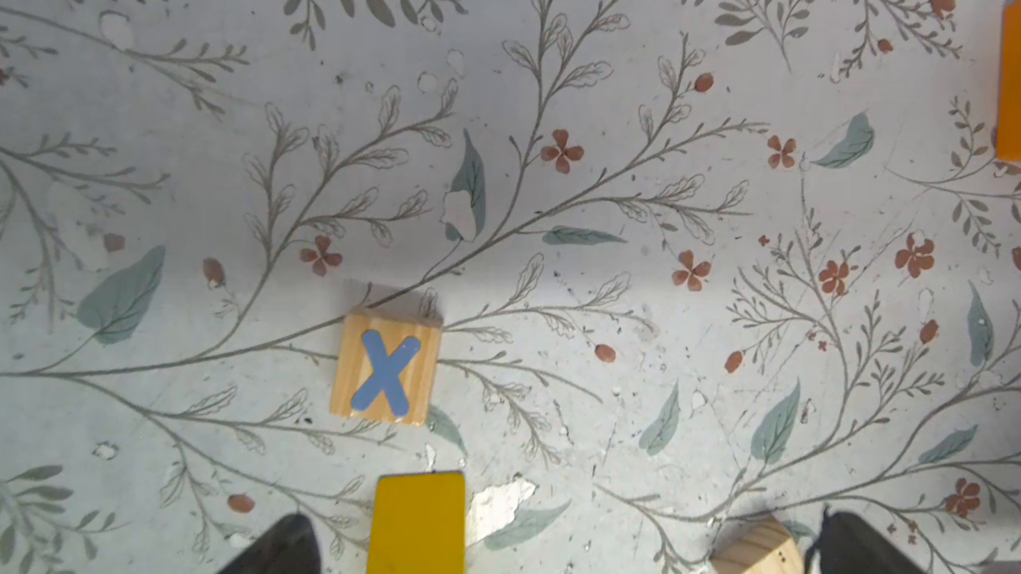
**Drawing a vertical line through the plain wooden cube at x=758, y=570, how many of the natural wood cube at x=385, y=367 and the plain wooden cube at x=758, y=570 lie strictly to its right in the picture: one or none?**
none

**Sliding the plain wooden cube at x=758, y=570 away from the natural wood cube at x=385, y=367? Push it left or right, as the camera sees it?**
right

